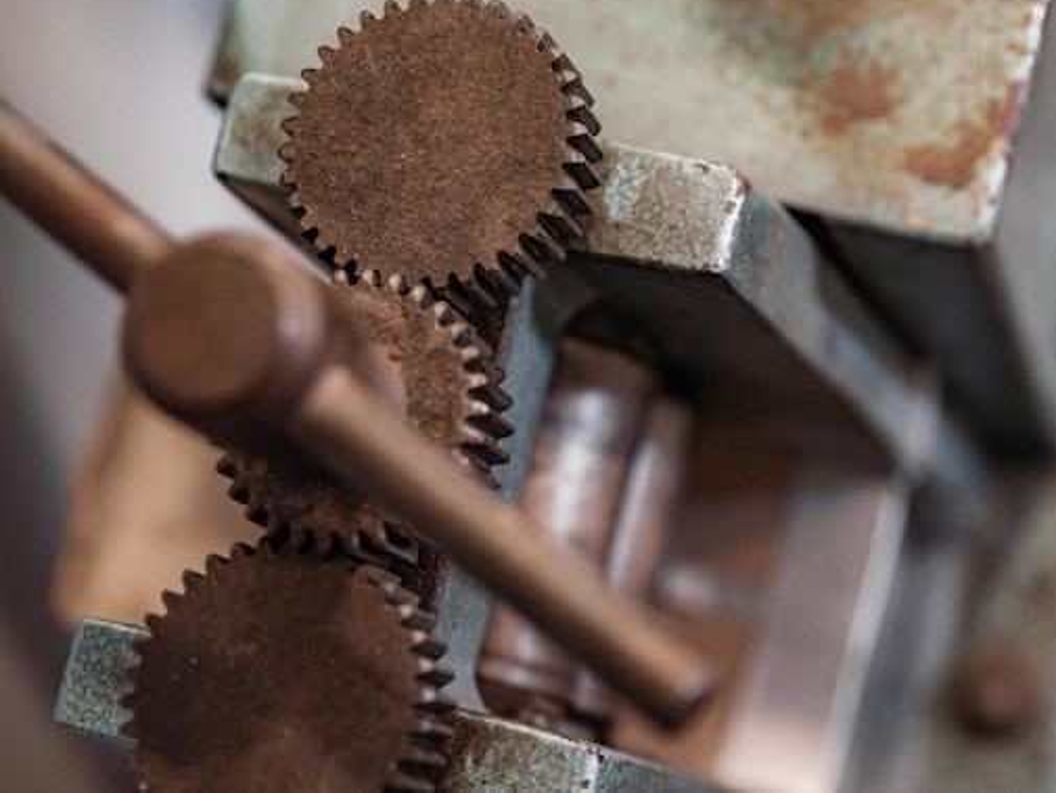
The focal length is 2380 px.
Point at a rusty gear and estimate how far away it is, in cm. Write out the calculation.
Location: (442, 147)
Edges: (283, 126), (601, 155)
Apparent size = √((601 − 283)² + (155 − 126)²) = 319 px
Physical size ≈ 6.0 cm
Distance = focal length × physical size / apparent size = 2380 × 6.0 / 319 = 44.8 cm
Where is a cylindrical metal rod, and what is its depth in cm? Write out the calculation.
Location: (500, 549)
Edges: (308, 394), (697, 704)
Apparent size = √((697 − 308)² + (704 − 394)²) = 497 px
Physical size ≈ 7.9 cm
Distance = focal length × physical size / apparent size = 2380 × 7.9 / 497 = 37.8 cm
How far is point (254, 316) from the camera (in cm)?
37.9
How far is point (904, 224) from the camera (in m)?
0.486
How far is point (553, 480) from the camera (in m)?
0.533
